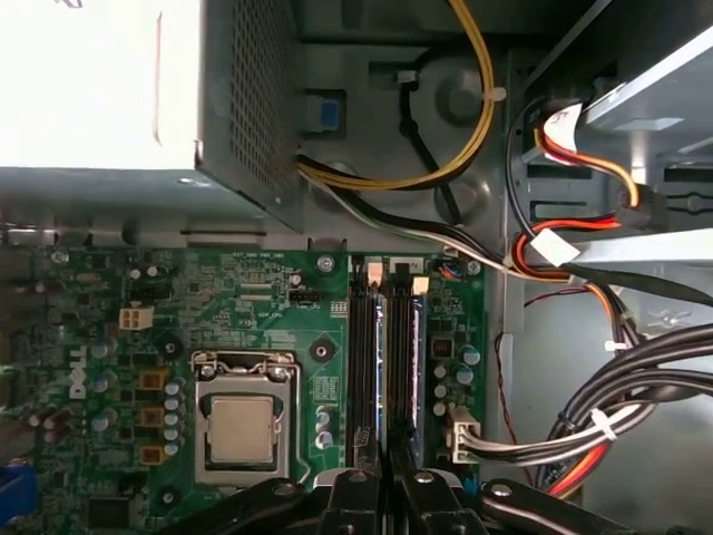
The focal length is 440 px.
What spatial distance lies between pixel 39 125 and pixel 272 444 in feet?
0.575

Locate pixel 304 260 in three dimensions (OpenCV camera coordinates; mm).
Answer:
(-25, -7, 218)

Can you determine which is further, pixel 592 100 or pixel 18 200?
pixel 592 100

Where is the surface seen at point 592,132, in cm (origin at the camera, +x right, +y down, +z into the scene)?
(8.8, -5.2, 16.2)

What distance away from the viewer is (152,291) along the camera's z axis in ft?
0.711

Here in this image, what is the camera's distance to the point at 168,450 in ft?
0.688

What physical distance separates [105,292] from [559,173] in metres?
0.235

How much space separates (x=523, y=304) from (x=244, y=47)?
17.8 centimetres

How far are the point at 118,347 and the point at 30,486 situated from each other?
8.0cm

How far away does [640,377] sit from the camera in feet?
0.527

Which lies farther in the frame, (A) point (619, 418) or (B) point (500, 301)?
(B) point (500, 301)

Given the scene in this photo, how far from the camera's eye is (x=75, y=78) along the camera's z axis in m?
0.076

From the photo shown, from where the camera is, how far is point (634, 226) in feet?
0.468

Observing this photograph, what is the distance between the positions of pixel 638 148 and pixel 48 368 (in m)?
0.295

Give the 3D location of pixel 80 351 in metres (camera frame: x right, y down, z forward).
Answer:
(-0.136, 0.039, 0.217)

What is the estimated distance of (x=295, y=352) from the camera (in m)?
0.218

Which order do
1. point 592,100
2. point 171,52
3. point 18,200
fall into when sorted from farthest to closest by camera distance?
point 592,100, point 18,200, point 171,52

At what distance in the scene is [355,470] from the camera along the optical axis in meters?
0.117

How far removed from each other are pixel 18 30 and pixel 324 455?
0.649ft

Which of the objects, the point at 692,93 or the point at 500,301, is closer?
the point at 692,93

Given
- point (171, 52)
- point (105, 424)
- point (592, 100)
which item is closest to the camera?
point (171, 52)

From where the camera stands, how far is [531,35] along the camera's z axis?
20.6 cm

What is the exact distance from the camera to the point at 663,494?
9.35 inches
